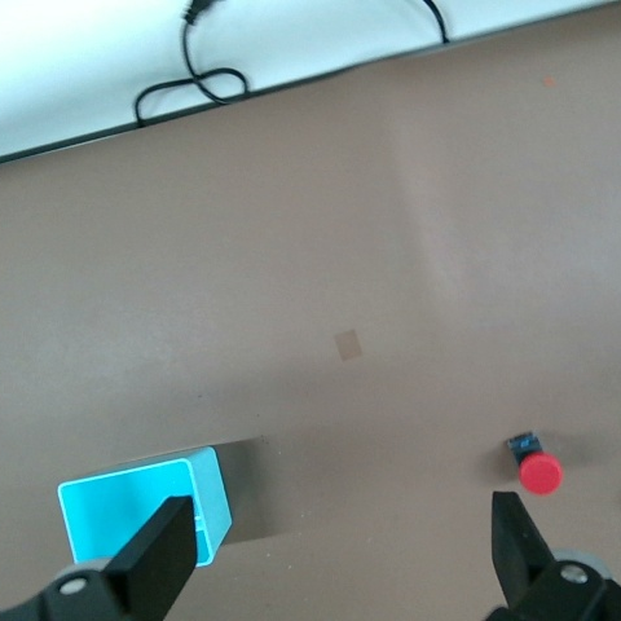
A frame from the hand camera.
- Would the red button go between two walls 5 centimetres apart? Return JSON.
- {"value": true}
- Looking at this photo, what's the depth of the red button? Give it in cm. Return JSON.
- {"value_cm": 45.3}
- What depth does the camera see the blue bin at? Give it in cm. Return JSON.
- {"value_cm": 54.9}
